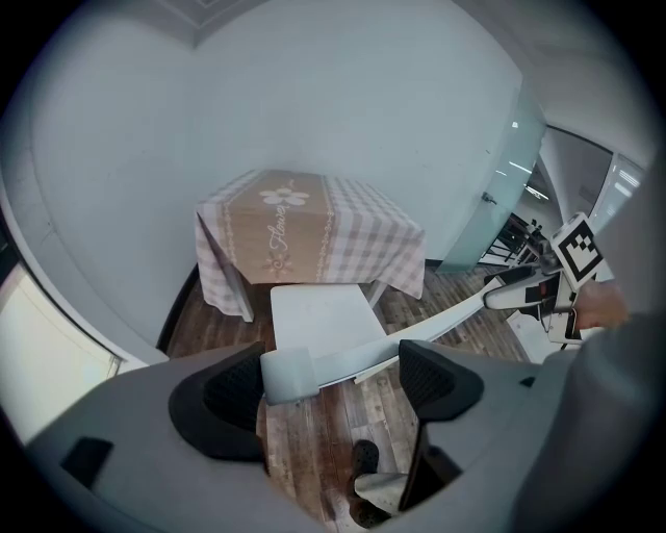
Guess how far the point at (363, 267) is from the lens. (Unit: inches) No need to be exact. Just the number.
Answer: 25
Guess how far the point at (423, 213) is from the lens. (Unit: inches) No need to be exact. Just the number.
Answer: 51
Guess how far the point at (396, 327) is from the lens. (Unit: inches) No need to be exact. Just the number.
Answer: 43
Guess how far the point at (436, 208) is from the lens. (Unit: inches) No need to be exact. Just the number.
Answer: 50
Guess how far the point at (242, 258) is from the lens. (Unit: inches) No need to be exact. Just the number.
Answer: 20
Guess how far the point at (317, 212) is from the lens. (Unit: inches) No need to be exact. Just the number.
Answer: 18
